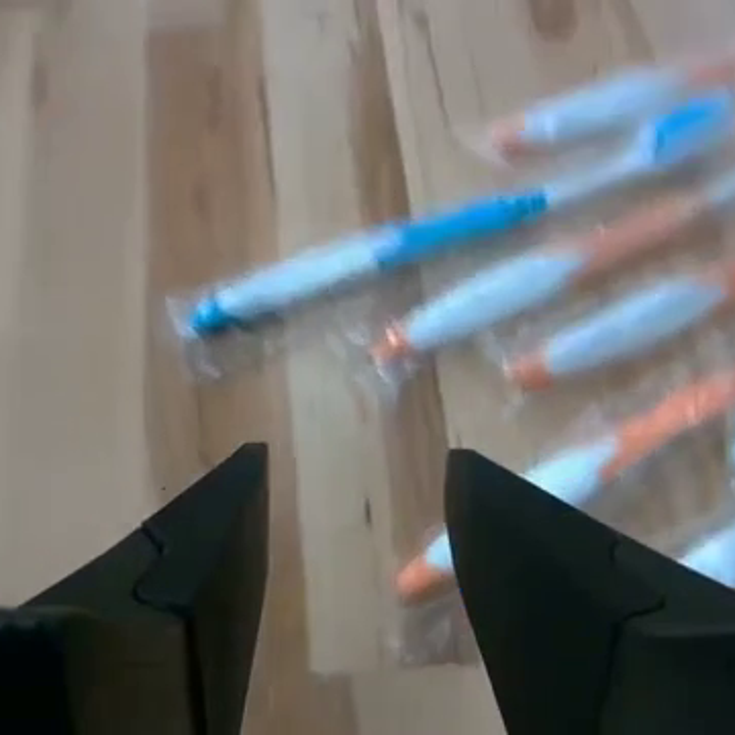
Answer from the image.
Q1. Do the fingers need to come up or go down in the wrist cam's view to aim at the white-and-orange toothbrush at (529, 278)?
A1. Up

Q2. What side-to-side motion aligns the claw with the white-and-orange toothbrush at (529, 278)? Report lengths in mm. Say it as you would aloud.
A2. Right sixty millimetres

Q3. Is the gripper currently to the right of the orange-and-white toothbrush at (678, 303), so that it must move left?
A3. No

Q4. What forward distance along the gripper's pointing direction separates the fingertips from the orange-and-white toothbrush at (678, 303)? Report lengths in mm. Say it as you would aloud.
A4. One hundred one millimetres

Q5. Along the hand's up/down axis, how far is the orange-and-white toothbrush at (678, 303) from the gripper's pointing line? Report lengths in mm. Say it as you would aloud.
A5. Up seven millimetres

